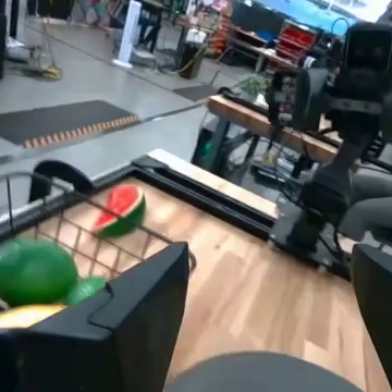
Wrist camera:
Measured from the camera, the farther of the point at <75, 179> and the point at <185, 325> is the point at <75, 179>.
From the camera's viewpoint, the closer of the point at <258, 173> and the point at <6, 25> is the point at <258, 173>.
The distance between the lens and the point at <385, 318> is 80 mm.
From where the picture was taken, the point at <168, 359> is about 87 mm away.
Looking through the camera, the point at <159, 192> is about 728 mm away.
